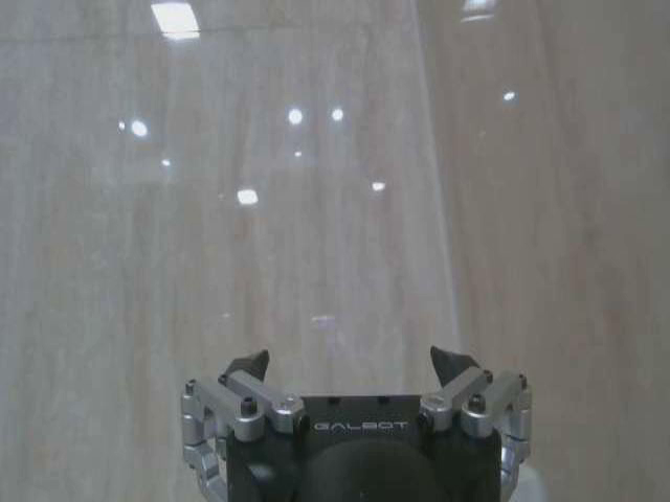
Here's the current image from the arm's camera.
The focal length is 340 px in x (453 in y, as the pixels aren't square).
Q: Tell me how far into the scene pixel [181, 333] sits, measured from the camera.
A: 455 mm
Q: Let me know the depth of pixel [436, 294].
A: 473 mm
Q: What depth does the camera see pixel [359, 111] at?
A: 528 mm
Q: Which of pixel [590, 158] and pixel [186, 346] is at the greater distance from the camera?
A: Pixel [186, 346]
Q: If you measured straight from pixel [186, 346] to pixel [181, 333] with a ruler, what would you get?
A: 16 mm
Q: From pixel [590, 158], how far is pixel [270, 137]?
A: 401 mm
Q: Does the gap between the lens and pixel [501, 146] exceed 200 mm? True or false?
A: True
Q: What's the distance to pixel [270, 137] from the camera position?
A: 515 mm
